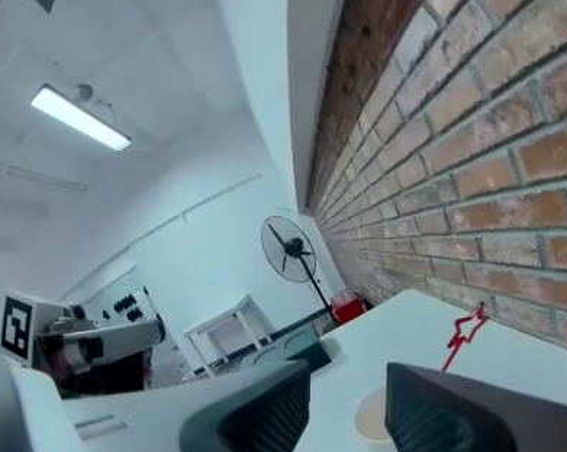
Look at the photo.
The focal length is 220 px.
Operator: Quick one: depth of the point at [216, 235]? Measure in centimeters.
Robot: 302.8 cm.
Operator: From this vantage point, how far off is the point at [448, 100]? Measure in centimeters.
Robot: 23.9 cm.
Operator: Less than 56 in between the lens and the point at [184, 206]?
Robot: No.
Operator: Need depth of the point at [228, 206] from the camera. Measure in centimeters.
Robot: 303.0 cm.
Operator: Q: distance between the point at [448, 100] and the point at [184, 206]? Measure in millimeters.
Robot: 3260 mm.
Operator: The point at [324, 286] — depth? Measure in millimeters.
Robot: 2831 mm.
